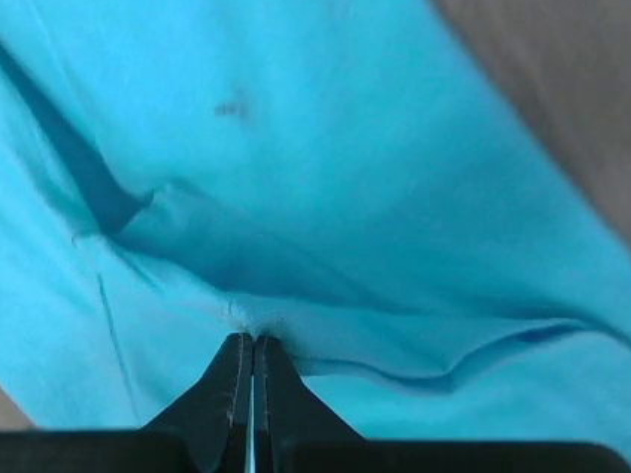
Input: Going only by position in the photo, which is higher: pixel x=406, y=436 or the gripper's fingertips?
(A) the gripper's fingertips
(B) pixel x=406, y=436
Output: A
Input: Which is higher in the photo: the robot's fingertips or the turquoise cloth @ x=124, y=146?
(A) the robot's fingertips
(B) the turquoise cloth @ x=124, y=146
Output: B
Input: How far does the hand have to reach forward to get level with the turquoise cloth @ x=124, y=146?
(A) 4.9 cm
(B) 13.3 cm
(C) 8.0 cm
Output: C
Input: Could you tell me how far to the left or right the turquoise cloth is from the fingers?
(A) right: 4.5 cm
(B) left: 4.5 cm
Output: B
